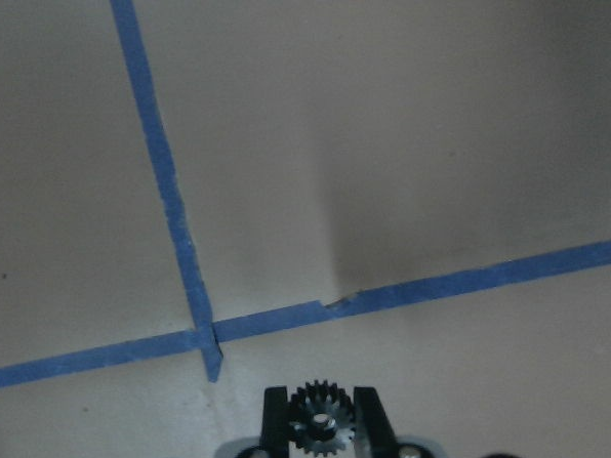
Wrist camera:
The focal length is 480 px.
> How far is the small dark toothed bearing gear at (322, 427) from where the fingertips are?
About 1.0cm from the small dark toothed bearing gear at (322, 427).
